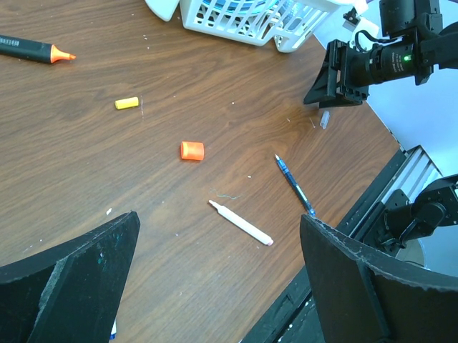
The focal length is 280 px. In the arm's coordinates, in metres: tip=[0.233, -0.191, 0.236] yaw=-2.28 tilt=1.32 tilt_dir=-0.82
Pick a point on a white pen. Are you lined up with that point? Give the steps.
White pen: pixel (237, 221)
Going straight down, the gripper lands at: (148, 269)
Offset right in the picture ≈ 0.116 m
Offset up in the picture ≈ 0.073 m
Picture right, in the arm's axes = (cos(yaw), sin(yaw)) = (cos(-2.28), sin(-2.28)) = (-0.651, -0.759)
Picture up, in the arm's axes = (-sin(yaw), cos(yaw)) = (0.759, -0.651)
Move = offset right · picture right + offset up · picture up = 0.116 · (-0.651, -0.759) + 0.073 · (0.759, -0.651) = (-0.020, -0.136) m
New position = tip + move = (0.233, -0.191) + (-0.020, -0.136) = (0.213, -0.327) m
Length of the move = √((-0.020)² + (-0.136)²) = 0.137 m
Lined up (within 0.02 m)? 0.137 ≥ 0.02, so no
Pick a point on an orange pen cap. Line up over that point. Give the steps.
Orange pen cap: pixel (191, 149)
Going straight down, the gripper lands at: (148, 269)
Offset right in the picture ≈ 0.037 m
Offset up in the picture ≈ 0.166 m
Picture right, in the arm's axes = (cos(yaw), sin(yaw)) = (cos(-2.28), sin(-2.28)) = (-0.651, -0.759)
Picture up, in the arm's axes = (-sin(yaw), cos(yaw)) = (0.759, -0.651)
Move = offset right · picture right + offset up · picture up = 0.037 · (-0.651, -0.759) + 0.166 · (0.759, -0.651) = (0.102, -0.136) m
New position = tip + move = (0.233, -0.191) + (0.102, -0.136) = (0.335, -0.327) m
Length of the move = √(0.102² + (-0.136)²) = 0.170 m
Lined up before the move (within 0.02 m)? 0.170 ≥ 0.02, so no
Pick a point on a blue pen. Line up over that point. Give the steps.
Blue pen: pixel (285, 171)
Going straight down, the gripper lands at: (148, 269)
Offset right in the picture ≈ 0.207 m
Offset up in the picture ≈ 0.174 m
Picture right, in the arm's axes = (cos(yaw), sin(yaw)) = (cos(-2.28), sin(-2.28)) = (-0.651, -0.759)
Picture up, in the arm's axes = (-sin(yaw), cos(yaw)) = (0.759, -0.651)
Move = offset right · picture right + offset up · picture up = 0.207 · (-0.651, -0.759) + 0.174 · (0.759, -0.651) = (-0.003, -0.270) m
New position = tip + move = (0.233, -0.191) + (-0.003, -0.270) = (0.230, -0.461) m
Length of the move = √((-0.003)² + (-0.270)²) = 0.270 m
Lined up before the move (within 0.02 m)? 0.270 ≥ 0.02, so no
